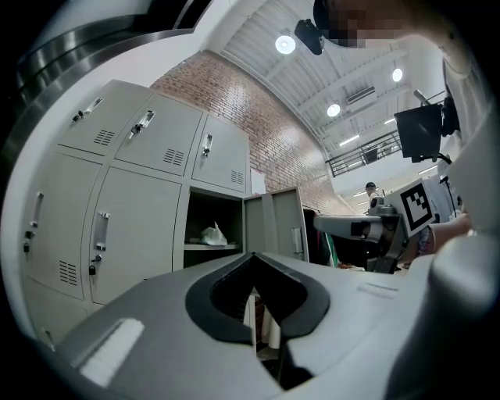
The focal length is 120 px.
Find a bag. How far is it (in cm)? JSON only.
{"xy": [212, 235], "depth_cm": 46.3}
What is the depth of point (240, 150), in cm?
63.2
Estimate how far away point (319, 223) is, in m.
0.167
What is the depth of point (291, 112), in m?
3.154
